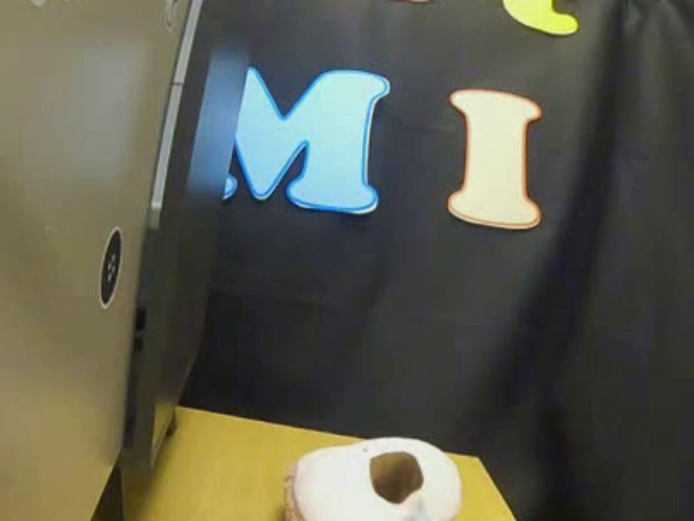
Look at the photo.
What's the z-distance of the point at (107, 404) from the camera? Give it in meters.
0.308 m
please estimate depth for the point at (152, 418)
Give it in meters.
0.364 m
Under 0.25 m from the camera, the point at (263, 475)? Reply YES or NO.
NO
camera to the point at (502, 267) distance pls
Give it in meters.
0.881 m
